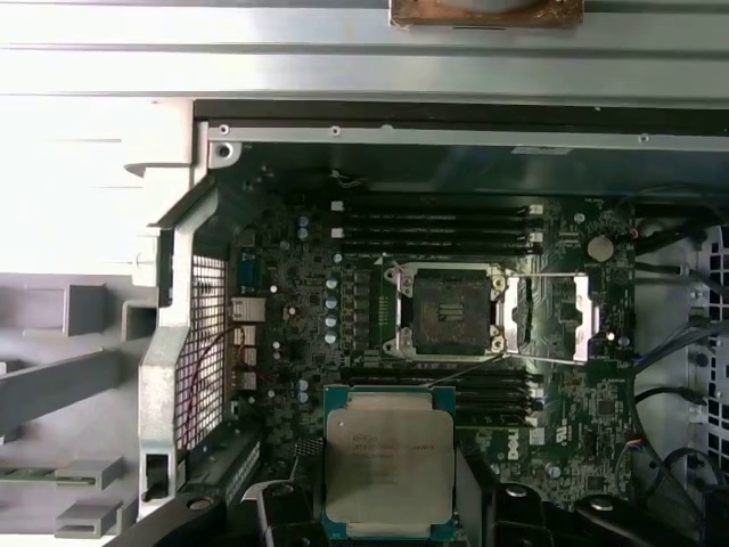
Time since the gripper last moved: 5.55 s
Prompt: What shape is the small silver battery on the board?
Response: It is round, like a coin.

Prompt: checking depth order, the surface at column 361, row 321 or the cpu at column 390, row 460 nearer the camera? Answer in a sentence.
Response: The cpu at column 390, row 460 is closer to the camera.

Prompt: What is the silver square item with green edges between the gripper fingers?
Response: A CPU

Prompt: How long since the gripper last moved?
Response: The gripper last moved 5.55 s ago.

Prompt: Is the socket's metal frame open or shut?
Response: The metal frame is swung open.

